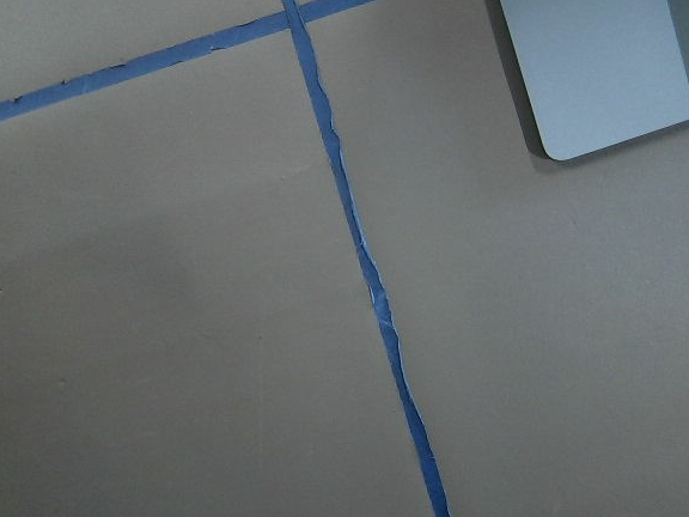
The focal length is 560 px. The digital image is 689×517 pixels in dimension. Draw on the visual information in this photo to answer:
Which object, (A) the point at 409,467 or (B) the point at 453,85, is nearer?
(B) the point at 453,85

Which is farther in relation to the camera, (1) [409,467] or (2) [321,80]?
(1) [409,467]

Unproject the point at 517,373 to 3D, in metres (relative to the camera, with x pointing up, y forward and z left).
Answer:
(-0.068, 0.327, -0.101)

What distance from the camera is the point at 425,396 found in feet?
1.076

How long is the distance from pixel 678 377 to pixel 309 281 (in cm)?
22.4

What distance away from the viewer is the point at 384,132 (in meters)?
0.314

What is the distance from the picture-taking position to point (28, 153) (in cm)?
31.4

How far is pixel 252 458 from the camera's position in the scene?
0.332m

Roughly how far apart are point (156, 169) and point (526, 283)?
222mm

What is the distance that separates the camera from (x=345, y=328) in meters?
0.324

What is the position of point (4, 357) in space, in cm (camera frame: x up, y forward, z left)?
(-5.8, 32.6, 20.1)

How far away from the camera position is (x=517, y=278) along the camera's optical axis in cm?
32.1

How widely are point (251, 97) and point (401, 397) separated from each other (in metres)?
0.193

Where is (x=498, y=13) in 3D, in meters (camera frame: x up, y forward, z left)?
(0.134, 0.308, -0.084)

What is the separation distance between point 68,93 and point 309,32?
5.47 inches

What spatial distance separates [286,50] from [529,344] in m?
0.217

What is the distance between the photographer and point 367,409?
32.9 cm

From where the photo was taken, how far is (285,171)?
1.035 feet

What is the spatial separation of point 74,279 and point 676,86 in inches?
13.97

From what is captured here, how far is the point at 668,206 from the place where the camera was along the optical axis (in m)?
0.317
